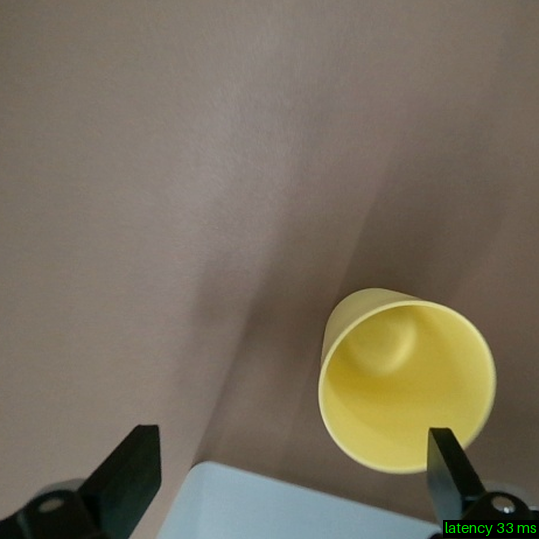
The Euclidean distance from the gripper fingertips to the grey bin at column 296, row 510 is 154 mm.
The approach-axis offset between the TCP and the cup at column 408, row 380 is 88 mm.
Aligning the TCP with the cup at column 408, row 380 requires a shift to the right.
